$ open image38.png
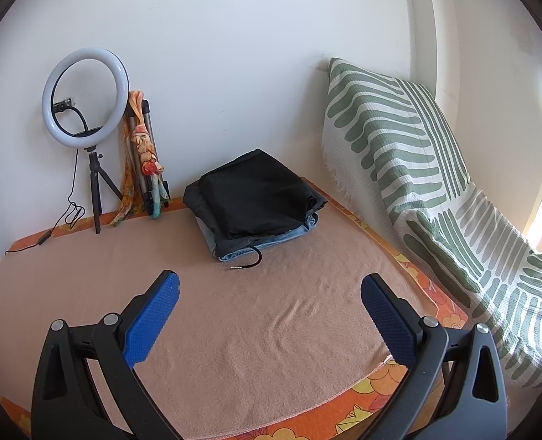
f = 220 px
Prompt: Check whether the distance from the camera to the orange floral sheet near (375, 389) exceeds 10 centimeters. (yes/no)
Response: Yes

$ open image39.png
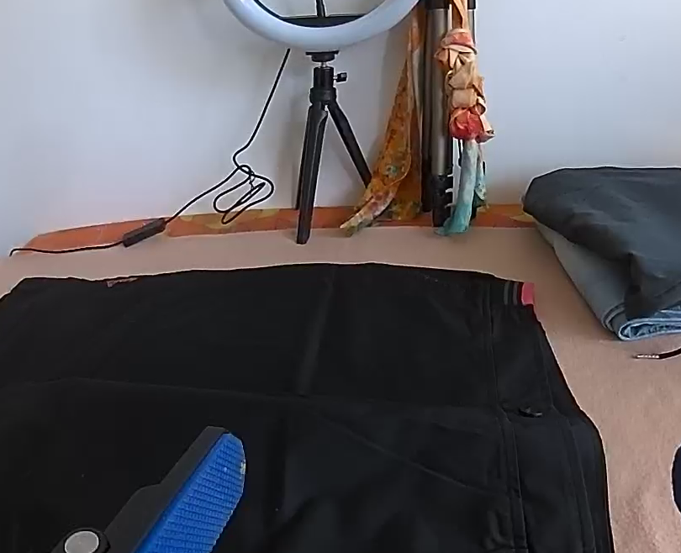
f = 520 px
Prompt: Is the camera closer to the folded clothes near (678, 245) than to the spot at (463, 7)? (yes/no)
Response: Yes

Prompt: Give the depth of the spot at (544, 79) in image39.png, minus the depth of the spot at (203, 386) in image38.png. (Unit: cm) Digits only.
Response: 39.5

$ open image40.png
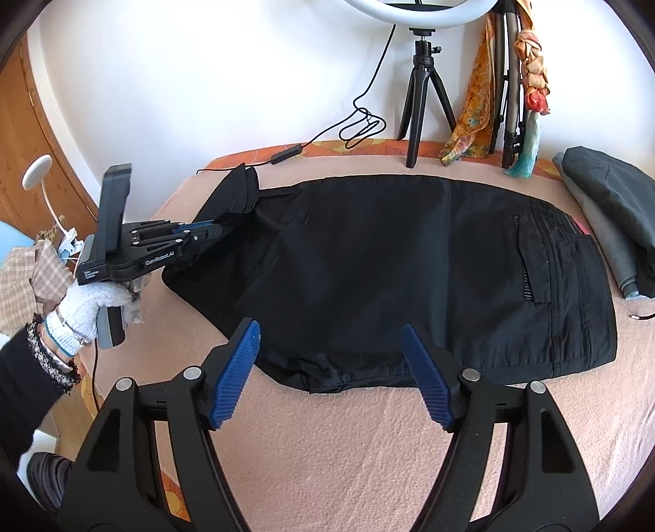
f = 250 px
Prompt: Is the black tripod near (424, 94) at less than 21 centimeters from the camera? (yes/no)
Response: No

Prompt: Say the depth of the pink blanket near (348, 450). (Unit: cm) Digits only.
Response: 15.2

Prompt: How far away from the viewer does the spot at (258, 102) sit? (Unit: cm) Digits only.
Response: 46.9

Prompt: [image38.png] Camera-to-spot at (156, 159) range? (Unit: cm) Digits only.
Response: 47.8

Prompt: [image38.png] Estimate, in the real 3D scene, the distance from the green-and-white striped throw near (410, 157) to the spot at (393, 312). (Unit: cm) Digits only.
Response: 60.0

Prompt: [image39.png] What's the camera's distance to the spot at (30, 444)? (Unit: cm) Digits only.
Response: 33.5

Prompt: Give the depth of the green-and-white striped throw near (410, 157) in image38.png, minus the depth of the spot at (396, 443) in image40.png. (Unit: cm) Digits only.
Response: 37.1

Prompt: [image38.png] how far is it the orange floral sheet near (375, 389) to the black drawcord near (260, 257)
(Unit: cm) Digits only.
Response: 29.3

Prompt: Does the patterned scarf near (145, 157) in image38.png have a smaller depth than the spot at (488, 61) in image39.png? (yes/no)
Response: Yes

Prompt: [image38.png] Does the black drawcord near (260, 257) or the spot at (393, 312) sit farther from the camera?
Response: black drawcord near (260, 257)

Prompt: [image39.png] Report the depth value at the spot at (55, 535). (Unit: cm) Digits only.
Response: 27.8

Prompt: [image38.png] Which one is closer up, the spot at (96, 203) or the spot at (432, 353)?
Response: spot at (432, 353)

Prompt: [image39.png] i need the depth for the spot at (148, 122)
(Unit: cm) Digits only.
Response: 71.2

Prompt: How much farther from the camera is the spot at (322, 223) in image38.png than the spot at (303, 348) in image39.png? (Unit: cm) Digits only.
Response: 7.7

